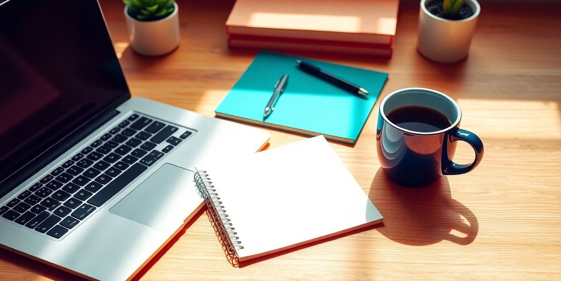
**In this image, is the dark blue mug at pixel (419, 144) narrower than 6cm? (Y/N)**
N

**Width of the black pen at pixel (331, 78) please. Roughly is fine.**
1cm

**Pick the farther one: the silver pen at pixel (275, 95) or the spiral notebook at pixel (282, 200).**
the silver pen

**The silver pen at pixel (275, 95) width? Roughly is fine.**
1cm

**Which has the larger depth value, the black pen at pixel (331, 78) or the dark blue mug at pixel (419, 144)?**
the black pen

